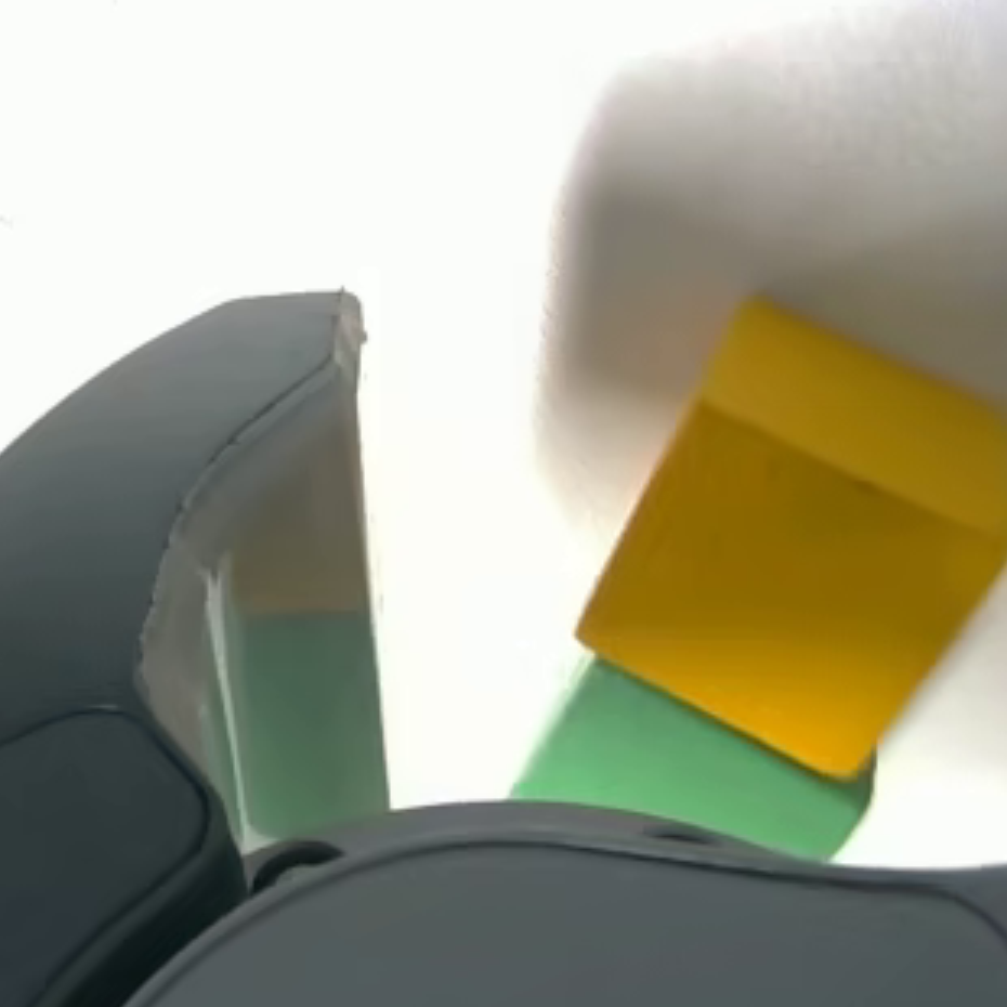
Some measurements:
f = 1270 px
In 'from the camera, the block near x=622, y=745 is on the ___ of the yellow cube near x=816, y=540', which option is incorrect, right or left? -> right
If you listed the objects in the order a Hebrew reader scans a line, which comes last, the block near x=622, y=745 or the yellow cube near x=816, y=540? -> the block
